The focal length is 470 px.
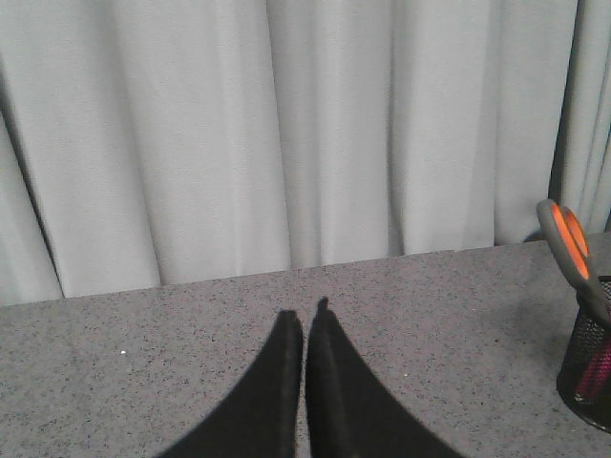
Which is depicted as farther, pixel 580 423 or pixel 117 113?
pixel 117 113

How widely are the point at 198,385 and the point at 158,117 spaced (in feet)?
0.918

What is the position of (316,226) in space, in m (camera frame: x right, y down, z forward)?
(0.013, 0.021, 0.604)

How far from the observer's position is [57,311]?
0.518 metres

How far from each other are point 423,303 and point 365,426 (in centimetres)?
48.4

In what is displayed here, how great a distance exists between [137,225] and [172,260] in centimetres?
7.7

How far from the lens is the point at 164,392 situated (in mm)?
415

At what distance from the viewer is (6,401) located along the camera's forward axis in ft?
1.333

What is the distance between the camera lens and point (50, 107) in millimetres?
451

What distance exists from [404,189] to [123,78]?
349 mm

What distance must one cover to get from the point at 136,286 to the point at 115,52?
261mm

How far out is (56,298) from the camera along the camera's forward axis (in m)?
0.542

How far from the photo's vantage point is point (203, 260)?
1.942 ft

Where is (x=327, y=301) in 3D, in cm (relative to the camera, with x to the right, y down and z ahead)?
(2.5, 10.3, 53.4)

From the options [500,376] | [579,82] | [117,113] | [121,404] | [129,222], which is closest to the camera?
[121,404]

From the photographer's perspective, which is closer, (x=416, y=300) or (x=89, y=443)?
(x=89, y=443)

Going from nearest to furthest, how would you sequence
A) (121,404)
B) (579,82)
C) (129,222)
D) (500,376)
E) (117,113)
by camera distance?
(121,404)
(500,376)
(117,113)
(129,222)
(579,82)

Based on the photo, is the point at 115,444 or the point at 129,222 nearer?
the point at 115,444

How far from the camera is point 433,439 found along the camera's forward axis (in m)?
0.065

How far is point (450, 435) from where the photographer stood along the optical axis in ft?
1.229

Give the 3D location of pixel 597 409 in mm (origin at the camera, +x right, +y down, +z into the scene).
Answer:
(230, 158, 375)

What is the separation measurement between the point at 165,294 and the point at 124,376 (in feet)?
0.417

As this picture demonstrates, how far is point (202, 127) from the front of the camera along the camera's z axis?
0.520 m
